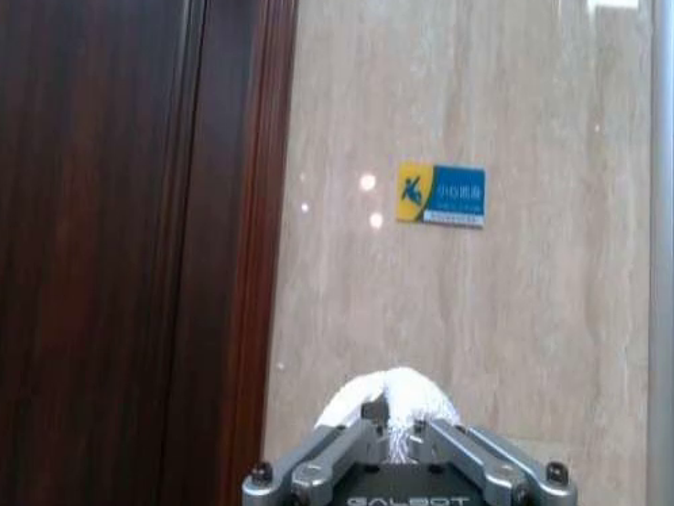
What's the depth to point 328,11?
Maybe 0.631 m.

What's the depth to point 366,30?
Maybe 0.622 m.

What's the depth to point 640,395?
Maybe 0.527 m.

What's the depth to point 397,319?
Maybe 0.573 m.

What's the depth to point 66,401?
Maybe 0.714 m.

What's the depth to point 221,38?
Maybe 0.755 m.

